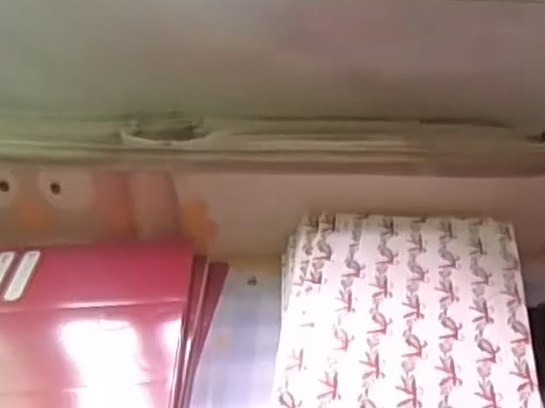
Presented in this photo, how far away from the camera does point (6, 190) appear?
2.178ft

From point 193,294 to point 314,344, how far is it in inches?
5.83

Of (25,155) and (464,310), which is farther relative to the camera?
(25,155)

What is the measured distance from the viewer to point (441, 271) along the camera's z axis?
1.838ft

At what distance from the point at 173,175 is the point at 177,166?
12 millimetres

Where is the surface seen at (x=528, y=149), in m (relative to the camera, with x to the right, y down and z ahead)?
(0.233, -0.050, 0.607)

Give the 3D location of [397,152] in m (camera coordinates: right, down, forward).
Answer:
(0.115, -0.048, 0.636)

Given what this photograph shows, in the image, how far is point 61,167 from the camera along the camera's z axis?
2.139ft

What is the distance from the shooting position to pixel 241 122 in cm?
70.0

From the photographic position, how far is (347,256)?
583mm

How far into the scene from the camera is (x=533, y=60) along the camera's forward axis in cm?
96.9

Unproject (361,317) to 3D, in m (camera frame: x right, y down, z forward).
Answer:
(0.067, 0.085, 0.518)

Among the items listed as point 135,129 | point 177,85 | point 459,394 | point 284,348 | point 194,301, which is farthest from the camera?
point 177,85

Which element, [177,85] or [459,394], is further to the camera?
[177,85]

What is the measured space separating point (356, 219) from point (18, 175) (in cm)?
29.3

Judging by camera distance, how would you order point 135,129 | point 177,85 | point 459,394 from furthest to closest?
1. point 177,85
2. point 135,129
3. point 459,394

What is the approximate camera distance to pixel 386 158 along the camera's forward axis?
2.079 feet

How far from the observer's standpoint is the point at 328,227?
2.048 ft

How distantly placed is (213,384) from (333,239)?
15.6 centimetres

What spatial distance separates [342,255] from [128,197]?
205 mm

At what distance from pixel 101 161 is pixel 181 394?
0.744ft

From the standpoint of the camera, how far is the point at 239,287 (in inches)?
25.12

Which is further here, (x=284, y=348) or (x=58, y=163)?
(x=58, y=163)
